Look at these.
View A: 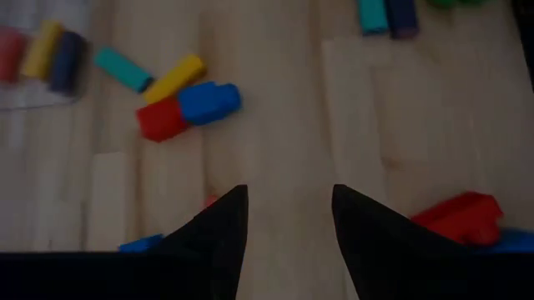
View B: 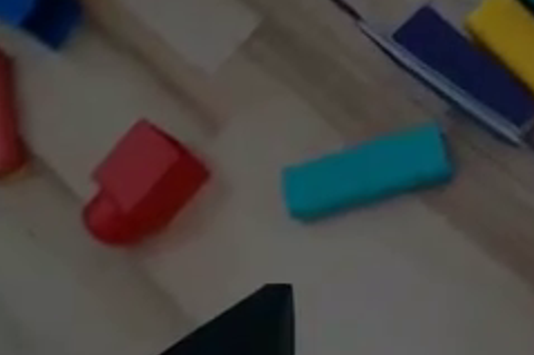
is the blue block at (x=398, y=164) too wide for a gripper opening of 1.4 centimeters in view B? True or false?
True.
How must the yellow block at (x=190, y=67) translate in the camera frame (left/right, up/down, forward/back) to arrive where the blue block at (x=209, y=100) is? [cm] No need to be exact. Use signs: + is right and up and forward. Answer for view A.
(+3, -4, -3)
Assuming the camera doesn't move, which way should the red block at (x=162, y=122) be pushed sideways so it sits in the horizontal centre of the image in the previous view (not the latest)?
right
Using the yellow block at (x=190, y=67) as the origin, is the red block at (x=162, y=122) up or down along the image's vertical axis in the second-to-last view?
down
